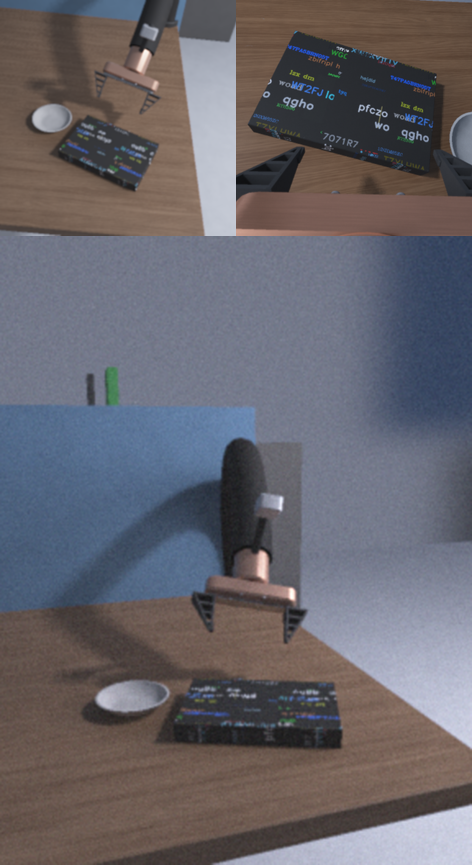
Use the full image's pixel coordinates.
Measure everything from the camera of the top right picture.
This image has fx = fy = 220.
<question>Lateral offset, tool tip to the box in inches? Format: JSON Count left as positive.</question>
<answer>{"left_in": 1}</answer>
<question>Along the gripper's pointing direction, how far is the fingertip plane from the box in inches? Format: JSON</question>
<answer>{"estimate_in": 4}</answer>
